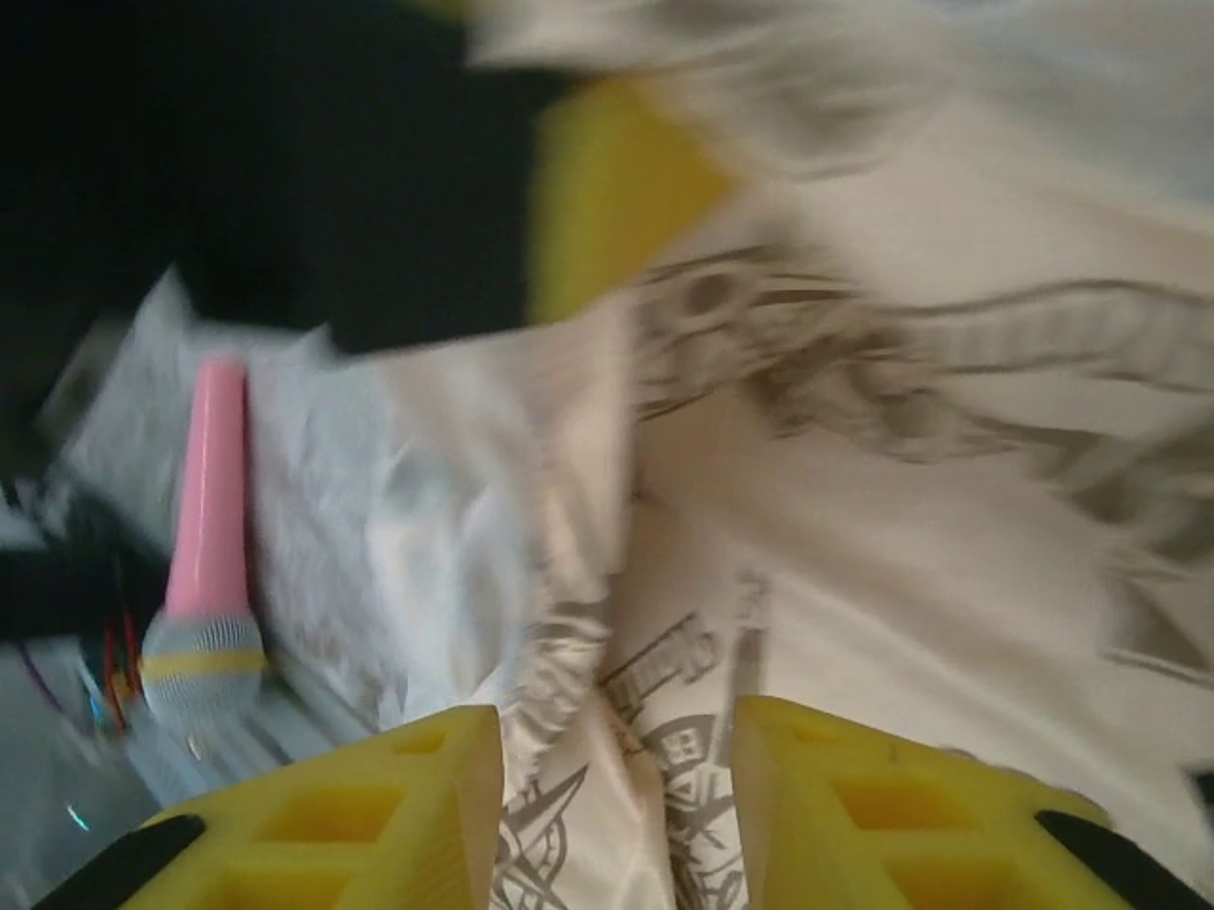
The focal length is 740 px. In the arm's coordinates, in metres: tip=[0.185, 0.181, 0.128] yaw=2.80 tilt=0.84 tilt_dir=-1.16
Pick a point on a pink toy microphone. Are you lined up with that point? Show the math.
Pink toy microphone: at (203, 655)
Spot straight below the gripper: (896, 643)
Error right in the image: about -0.288 m
Error up in the image: about -0.017 m
Image right, in the arm's axes = (cos(yaw), sin(yaw)) = (cos(2.80), sin(2.80)) = (-0.942, 0.335)
Image up, in the arm's axes = (-sin(yaw), cos(yaw)) = (-0.335, -0.942)
Move = error right * image right + error up * image up = -0.288 * (-0.942, 0.335) + (-0.017) * (-0.335, -0.942) = (0.277, -0.080) m
Target = tip + move = (0.185, 0.181) + (0.277, -0.080) = (0.462, 0.101) m
Length of the move = sqrt(0.277^2 + (-0.080)^2) = 0.288 m
Lined up (within 0.02 m)? 0.288 >= 0.02, so no
